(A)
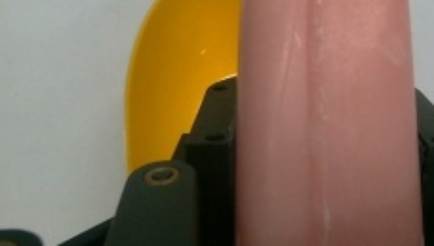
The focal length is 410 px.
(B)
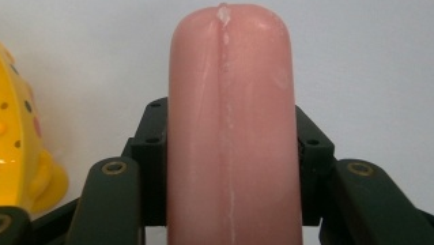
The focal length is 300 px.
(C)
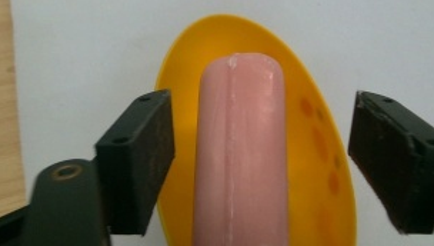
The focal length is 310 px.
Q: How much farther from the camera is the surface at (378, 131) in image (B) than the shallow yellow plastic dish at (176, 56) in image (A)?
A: 56 mm.
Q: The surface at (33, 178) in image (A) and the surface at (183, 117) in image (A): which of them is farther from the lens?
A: The surface at (33, 178) in image (A).
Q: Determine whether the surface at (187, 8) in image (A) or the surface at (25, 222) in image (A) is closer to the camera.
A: The surface at (187, 8) in image (A).
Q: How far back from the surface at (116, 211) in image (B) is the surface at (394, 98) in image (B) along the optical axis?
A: Around 146 mm.
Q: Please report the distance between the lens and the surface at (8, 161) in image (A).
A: Around 185 mm.
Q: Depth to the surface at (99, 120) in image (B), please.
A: Around 177 mm.
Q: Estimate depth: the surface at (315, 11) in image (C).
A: Around 197 mm.
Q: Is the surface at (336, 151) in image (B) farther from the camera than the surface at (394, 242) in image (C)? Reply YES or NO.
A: YES.
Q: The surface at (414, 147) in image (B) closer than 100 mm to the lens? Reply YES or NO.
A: NO.
